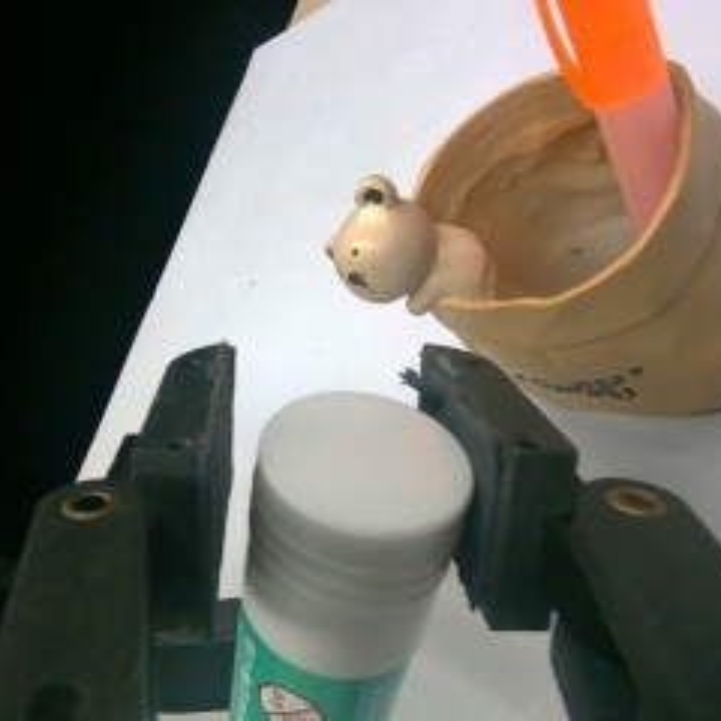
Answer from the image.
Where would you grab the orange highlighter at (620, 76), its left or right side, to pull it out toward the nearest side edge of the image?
Right.
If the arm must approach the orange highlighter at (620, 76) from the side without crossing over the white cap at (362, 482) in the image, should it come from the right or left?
Right.
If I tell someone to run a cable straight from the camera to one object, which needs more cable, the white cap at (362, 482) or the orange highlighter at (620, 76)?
The orange highlighter.
